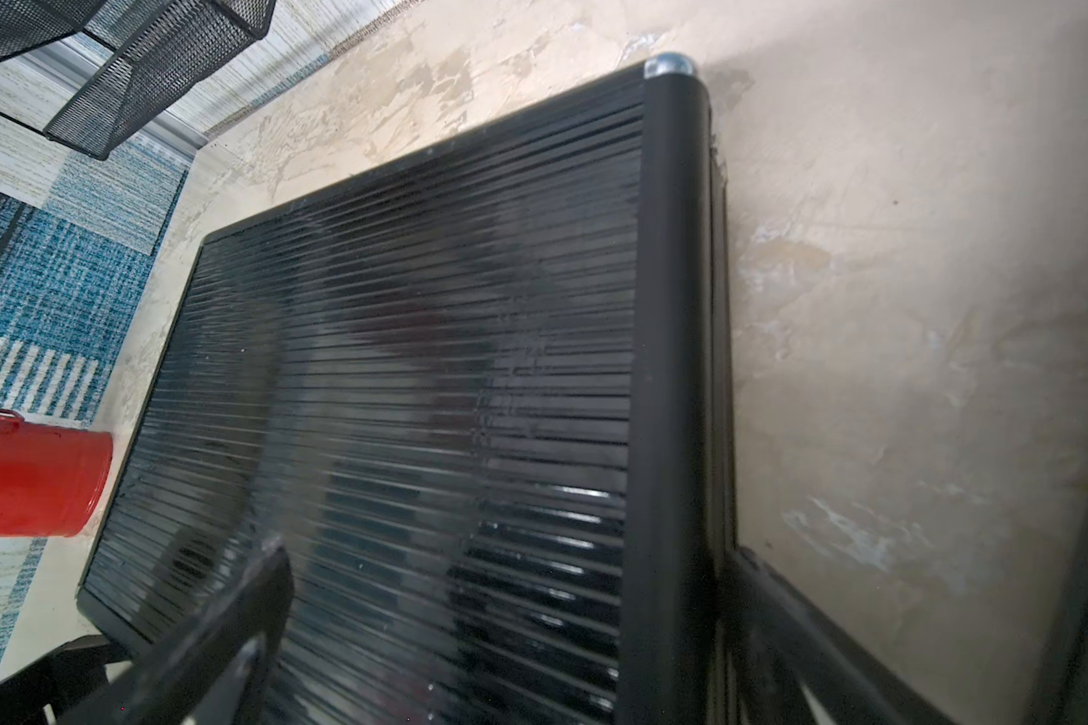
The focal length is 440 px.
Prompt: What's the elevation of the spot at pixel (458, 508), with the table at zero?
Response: ~2.4 inches

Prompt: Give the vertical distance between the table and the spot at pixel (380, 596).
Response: ~2.4 inches

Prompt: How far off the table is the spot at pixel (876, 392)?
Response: ~0.0 inches

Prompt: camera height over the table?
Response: ~6.4 inches

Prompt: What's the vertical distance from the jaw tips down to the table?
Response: ~2.8 inches

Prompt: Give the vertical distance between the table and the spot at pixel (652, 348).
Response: ~2.4 inches

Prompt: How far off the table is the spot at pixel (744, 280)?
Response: ~0.0 inches

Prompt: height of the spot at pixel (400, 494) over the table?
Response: ~2.3 inches

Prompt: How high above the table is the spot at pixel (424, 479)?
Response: ~2.3 inches

